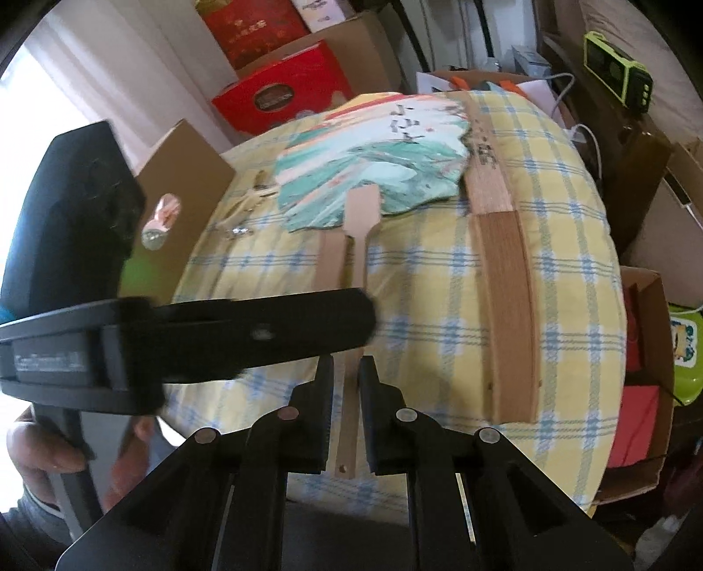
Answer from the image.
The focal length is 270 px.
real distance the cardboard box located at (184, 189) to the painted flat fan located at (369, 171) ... 0.210 m
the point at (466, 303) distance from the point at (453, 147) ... 0.121 m
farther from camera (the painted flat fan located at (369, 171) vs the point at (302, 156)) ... the point at (302, 156)
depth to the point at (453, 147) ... 0.172 m
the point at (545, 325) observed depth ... 0.115 m
